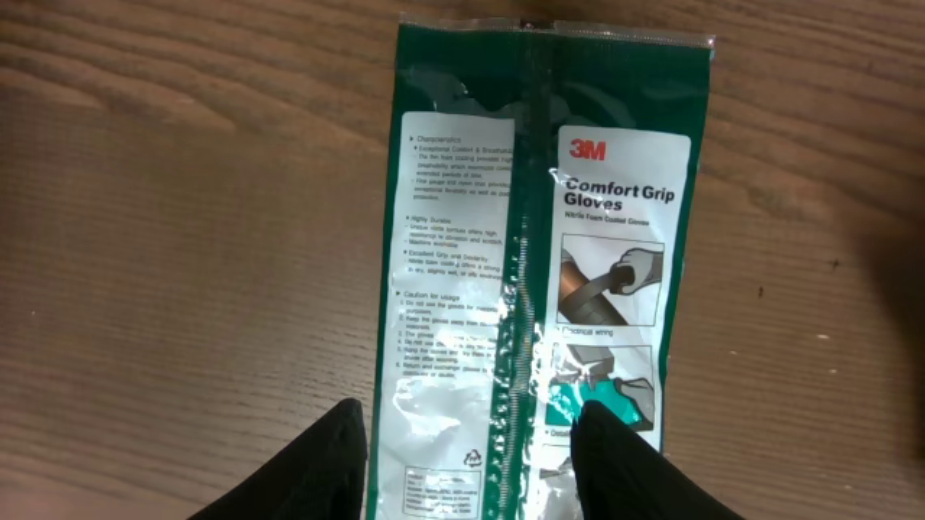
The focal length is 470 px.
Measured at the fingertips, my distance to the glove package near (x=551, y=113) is fifteen centimetres.
